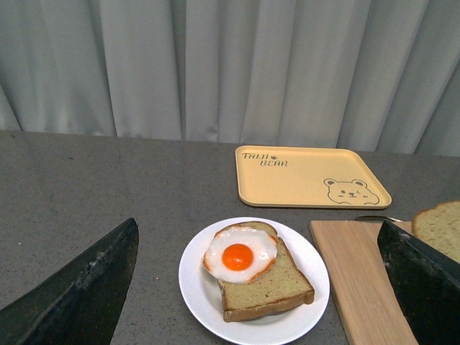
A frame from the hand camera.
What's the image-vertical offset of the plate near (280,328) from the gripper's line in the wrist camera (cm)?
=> Down: 24.4 cm.
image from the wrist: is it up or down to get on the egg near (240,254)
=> Down.
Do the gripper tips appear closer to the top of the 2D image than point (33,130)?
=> No.
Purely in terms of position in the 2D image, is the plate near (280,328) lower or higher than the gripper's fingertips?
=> Lower.
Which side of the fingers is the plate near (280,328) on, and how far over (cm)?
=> Right: 4.8 cm.
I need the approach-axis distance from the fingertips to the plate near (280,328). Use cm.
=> Roughly 11.5 cm.
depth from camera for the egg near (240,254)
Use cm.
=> Roughly 36.5 cm.
